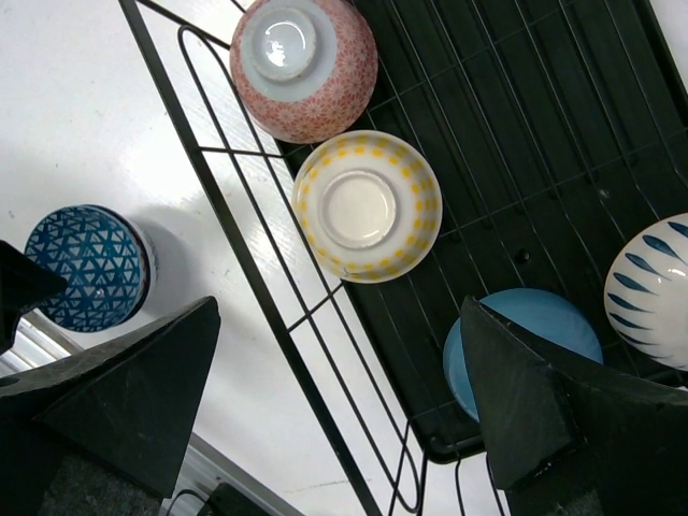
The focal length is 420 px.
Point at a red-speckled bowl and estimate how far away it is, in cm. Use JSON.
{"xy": [304, 54], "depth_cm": 27.8}
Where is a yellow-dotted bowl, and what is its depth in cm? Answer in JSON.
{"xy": [367, 199], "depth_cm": 29.2}
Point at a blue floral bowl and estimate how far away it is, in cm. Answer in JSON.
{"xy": [87, 244], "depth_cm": 38.7}
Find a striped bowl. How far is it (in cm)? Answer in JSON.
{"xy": [646, 287], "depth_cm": 27.6}
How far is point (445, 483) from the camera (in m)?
0.429
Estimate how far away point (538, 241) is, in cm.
35.3
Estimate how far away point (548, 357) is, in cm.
9.1
